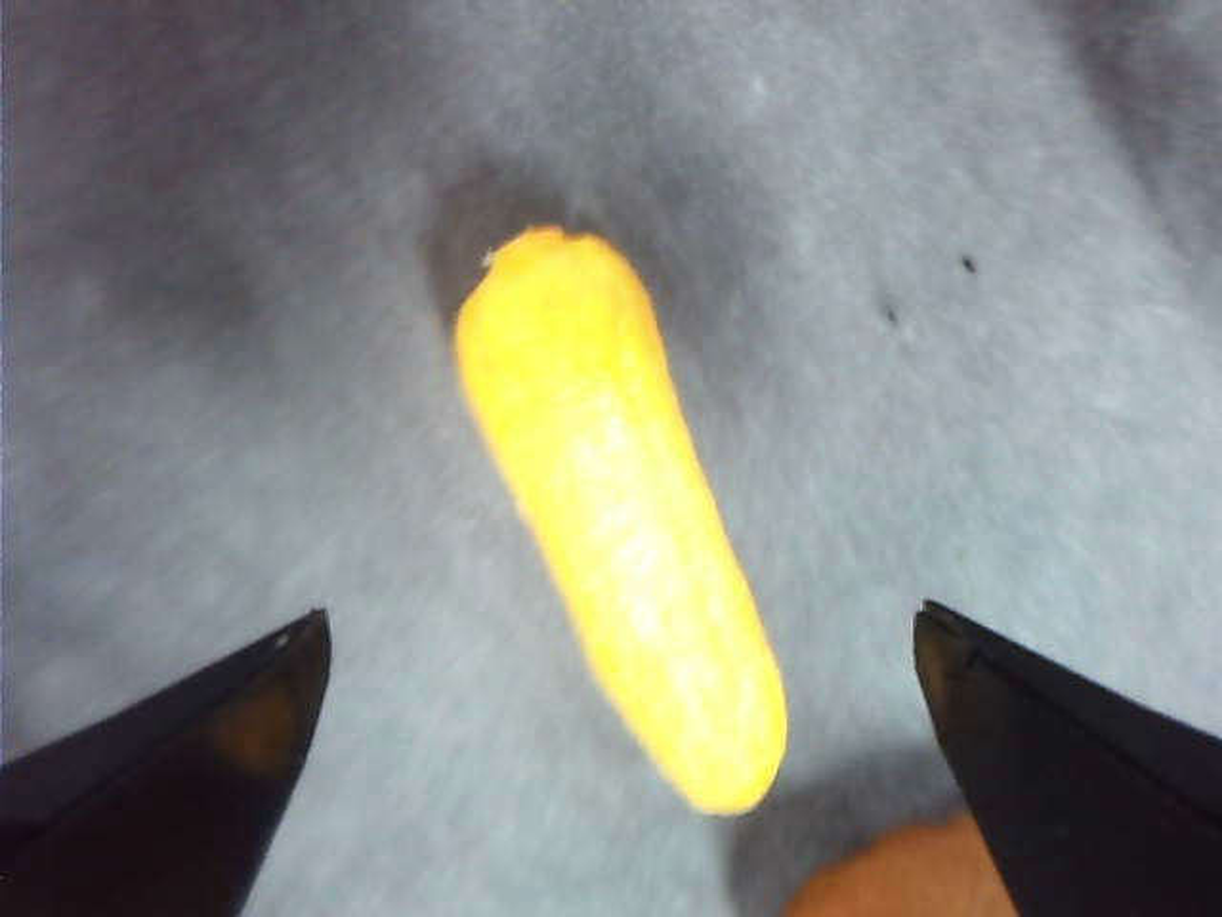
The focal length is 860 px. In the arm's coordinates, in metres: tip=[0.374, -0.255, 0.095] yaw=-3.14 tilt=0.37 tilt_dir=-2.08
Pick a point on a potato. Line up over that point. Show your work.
Potato: pixel (886, 883)
Spot straight below the gripper: (582, 580)
Error right in the picture ~ 0.083 m
Error up in the picture ~ -0.087 m
Picture right, in the arm's axes = (cos(yaw), sin(yaw)) = (cos(-3.14), sin(-3.14)) = (-1.000, -0.002)
Picture up, in the arm's axes = (-sin(yaw), cos(yaw)) = (0.002, -1.000)
Move = error right * picture right + error up * picture up = 0.083 * (-1.000, -0.002) + (-0.087) * (0.002, -1.000) = (-0.083, 0.087) m
Goal = tip + move = (0.374, -0.255) + (-0.083, 0.087) = (0.291, -0.168) m
Distance to move = sqrt((-0.083)**2 + 0.087**2) = 0.120 m
Lined up before moving (within 0.02 m)? 0.120 >= 0.02, so no
